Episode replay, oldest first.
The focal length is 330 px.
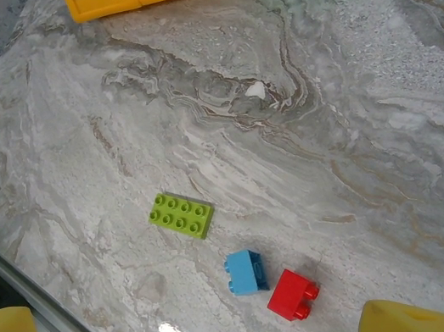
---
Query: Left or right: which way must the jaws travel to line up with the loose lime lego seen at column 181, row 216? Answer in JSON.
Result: {"answer": "left"}
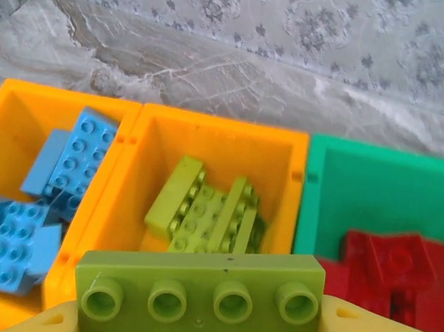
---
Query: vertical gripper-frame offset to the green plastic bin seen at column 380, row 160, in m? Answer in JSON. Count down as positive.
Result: {"down_m": -0.003}
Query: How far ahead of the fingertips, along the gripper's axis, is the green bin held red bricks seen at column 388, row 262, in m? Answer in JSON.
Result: {"answer_m": 0.101}
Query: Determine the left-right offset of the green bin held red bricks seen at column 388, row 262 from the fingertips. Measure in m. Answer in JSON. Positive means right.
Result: {"right_m": 0.123}
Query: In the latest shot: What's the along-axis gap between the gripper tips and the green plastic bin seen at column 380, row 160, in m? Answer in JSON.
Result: {"answer_m": 0.127}
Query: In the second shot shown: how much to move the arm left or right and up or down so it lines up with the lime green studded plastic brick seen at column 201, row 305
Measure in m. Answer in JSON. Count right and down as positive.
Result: {"right_m": 0.001, "down_m": -0.012}
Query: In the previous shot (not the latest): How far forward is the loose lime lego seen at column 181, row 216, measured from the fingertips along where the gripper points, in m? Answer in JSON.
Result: {"answer_m": 0.211}
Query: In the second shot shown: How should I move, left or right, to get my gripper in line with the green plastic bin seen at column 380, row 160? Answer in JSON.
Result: {"answer": "right"}
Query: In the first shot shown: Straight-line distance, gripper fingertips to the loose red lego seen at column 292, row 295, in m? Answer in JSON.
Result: {"answer_m": 0.160}
